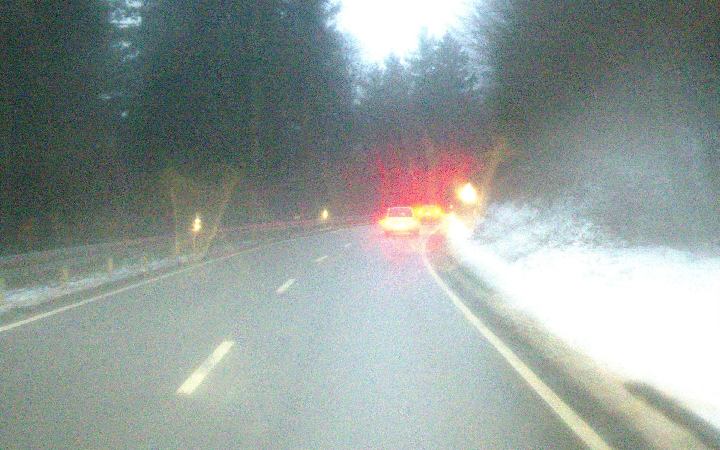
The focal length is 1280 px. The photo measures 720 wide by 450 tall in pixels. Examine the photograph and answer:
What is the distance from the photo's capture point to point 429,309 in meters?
19.3

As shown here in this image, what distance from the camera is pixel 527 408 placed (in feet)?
32.7

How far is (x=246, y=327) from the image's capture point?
16546 mm

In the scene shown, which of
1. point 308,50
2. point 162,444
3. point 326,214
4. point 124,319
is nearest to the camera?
point 162,444

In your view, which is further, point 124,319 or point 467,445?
point 124,319

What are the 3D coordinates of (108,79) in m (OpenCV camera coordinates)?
(-7.61, -4.28, 39.30)

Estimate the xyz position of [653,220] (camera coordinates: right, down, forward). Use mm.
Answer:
(6567, 9, 28557)

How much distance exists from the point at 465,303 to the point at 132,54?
22.0m

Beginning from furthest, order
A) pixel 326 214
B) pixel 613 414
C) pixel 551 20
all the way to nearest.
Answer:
pixel 326 214 > pixel 551 20 > pixel 613 414

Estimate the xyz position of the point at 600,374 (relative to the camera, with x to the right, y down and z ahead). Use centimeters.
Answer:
(220, 138, 1160)

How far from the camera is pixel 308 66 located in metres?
60.6

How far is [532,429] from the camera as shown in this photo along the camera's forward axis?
8900 mm

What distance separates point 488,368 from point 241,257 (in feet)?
89.0

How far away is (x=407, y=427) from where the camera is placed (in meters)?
9.05

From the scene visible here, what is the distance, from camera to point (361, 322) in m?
17.1

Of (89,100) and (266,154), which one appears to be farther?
(266,154)

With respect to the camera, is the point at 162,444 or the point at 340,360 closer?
the point at 162,444

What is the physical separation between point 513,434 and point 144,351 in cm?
578

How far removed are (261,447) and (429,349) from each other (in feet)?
19.2

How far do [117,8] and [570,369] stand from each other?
29.7 meters

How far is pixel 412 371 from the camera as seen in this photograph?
11989mm

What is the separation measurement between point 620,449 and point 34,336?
28.2 feet

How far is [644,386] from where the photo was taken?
10.6m
